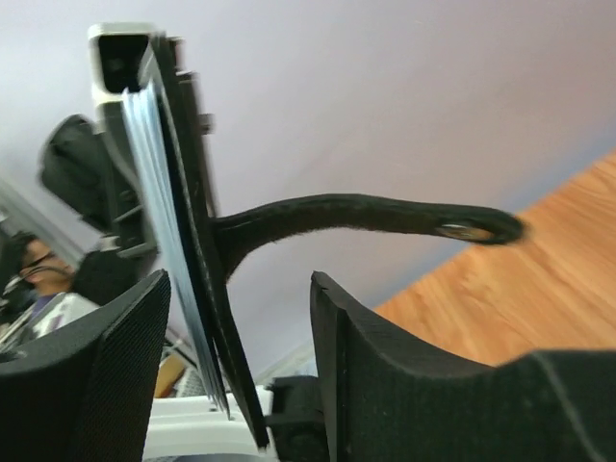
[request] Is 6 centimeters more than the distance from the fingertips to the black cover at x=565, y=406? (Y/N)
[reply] N
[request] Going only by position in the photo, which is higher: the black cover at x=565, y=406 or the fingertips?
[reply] the fingertips
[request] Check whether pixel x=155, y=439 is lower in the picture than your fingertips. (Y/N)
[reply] Y
